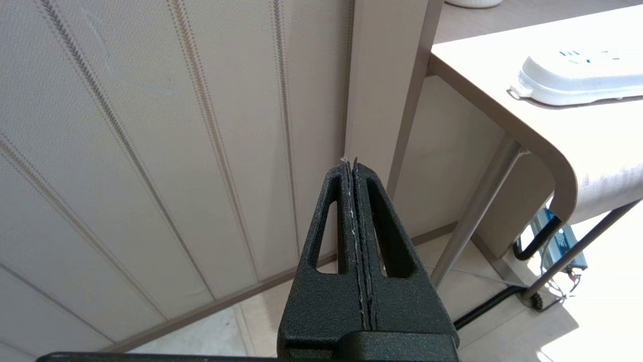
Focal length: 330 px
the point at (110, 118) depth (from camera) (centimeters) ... 42
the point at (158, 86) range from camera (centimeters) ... 42
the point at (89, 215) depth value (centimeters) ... 51
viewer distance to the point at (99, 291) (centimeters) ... 63
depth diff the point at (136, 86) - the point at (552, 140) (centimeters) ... 16
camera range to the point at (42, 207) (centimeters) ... 46
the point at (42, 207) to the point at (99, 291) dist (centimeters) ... 25
